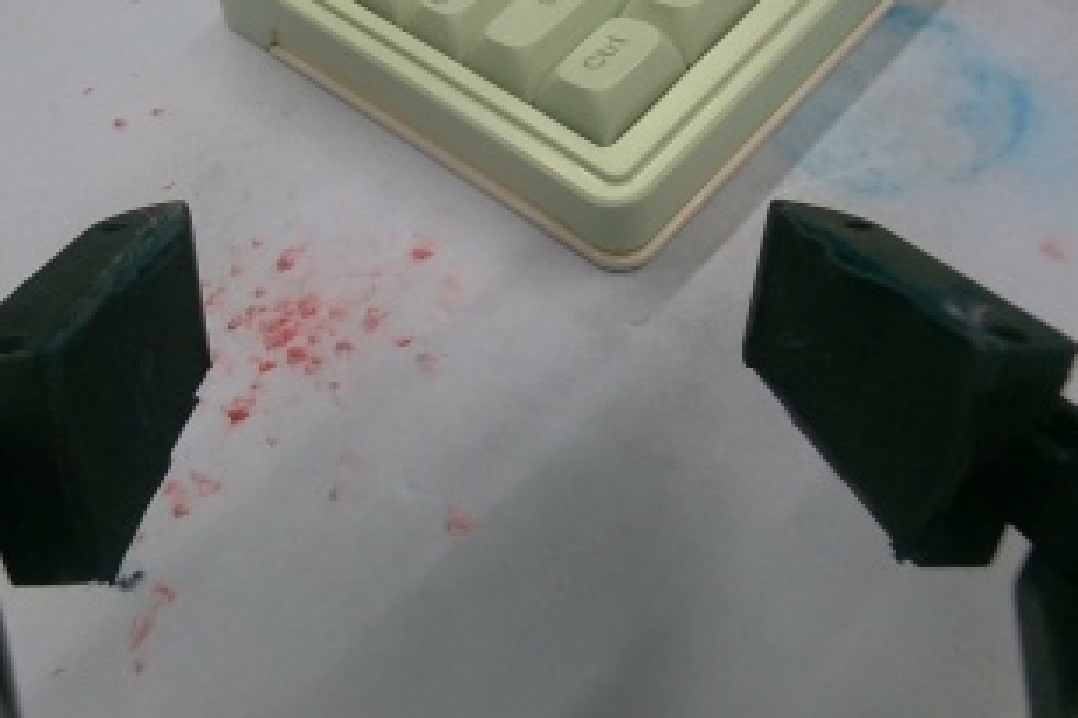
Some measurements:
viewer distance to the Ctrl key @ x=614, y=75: 13.2 cm
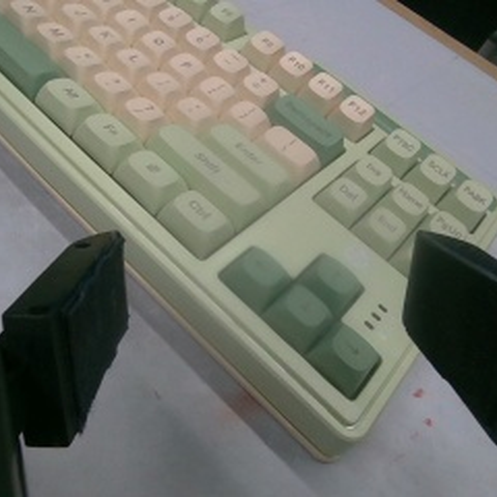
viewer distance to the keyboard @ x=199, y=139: 18.2 cm
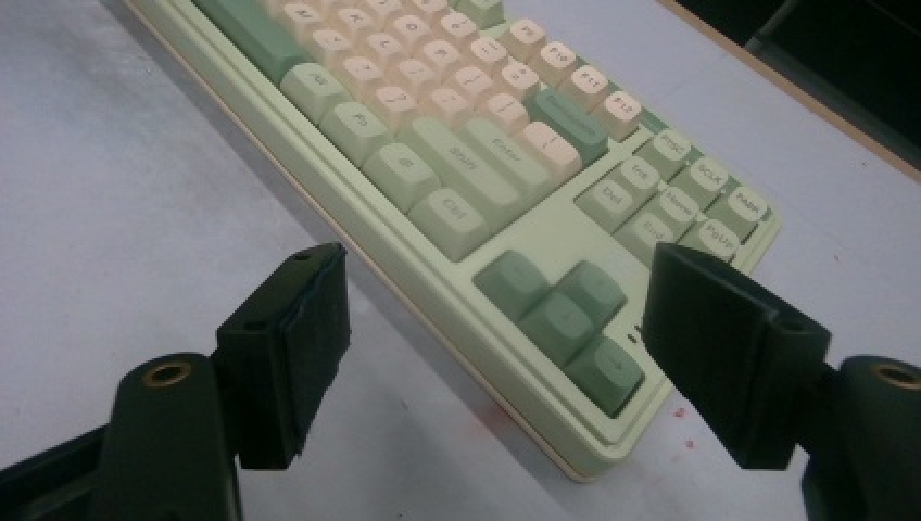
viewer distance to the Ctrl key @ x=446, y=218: 14.9 cm
